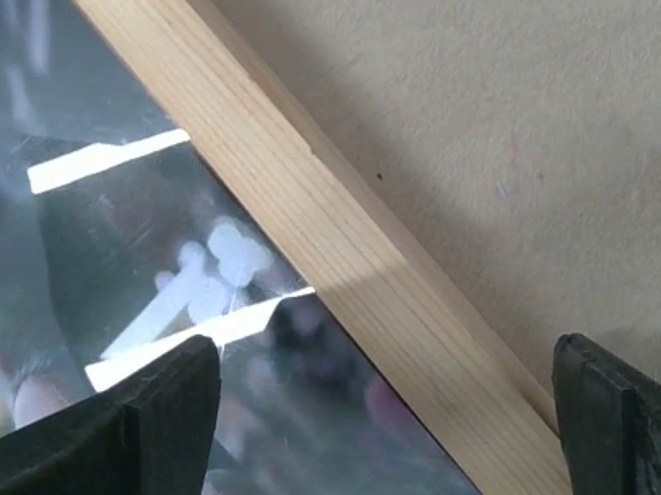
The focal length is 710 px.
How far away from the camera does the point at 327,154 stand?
0.163m

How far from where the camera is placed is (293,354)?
0.174 metres

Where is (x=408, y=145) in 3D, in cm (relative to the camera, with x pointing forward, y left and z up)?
(16.4, -1.8, 2.4)

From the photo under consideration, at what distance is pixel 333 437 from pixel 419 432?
0.022 m

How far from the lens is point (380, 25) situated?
164 mm

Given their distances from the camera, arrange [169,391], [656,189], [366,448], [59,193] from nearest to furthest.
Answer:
1. [169,391]
2. [656,189]
3. [366,448]
4. [59,193]

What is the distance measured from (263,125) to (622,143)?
7.9 centimetres

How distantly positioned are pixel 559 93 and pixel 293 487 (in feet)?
0.372

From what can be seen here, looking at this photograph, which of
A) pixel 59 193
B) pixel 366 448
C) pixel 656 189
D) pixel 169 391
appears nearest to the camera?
pixel 169 391

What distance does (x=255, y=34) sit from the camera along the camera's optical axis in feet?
0.575

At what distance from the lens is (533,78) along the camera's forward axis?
153 millimetres

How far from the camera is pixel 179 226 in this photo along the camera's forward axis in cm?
18.2

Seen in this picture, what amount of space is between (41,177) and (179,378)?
9.7 cm

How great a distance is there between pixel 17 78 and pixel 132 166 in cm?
4.1

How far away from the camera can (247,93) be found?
6.49 inches

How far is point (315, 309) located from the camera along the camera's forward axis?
0.171 metres

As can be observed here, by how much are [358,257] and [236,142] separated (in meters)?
0.039

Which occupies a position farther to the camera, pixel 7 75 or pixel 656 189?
pixel 7 75

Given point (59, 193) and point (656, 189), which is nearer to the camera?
point (656, 189)

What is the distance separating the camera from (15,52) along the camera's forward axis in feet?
0.636

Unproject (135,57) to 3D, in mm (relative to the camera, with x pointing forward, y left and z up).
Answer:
(174, 46, 45)

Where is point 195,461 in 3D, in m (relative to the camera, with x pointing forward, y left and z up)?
(0.131, 0.025, -0.040)

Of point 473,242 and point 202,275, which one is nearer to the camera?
point 473,242
